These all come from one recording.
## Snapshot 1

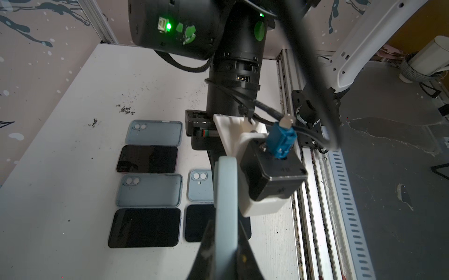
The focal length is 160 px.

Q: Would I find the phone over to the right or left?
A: left
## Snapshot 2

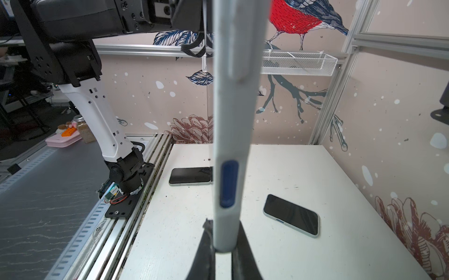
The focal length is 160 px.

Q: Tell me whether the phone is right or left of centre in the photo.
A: right
